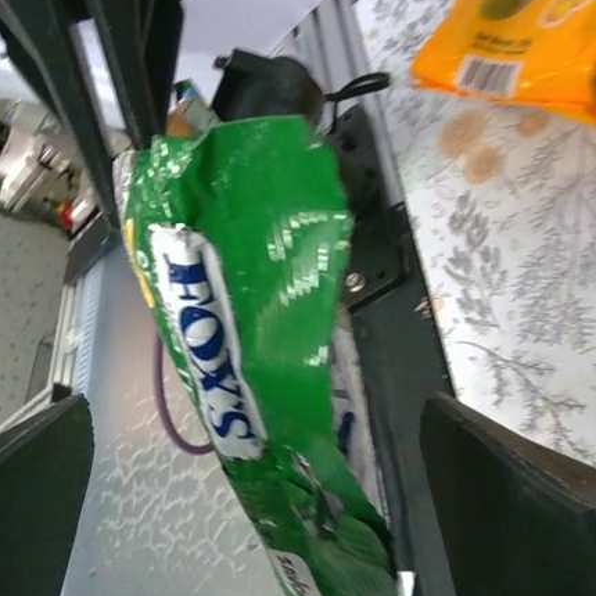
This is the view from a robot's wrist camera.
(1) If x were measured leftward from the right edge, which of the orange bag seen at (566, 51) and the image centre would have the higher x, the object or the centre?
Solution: The centre
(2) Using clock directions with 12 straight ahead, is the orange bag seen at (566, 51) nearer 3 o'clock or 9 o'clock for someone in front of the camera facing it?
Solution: 9 o'clock
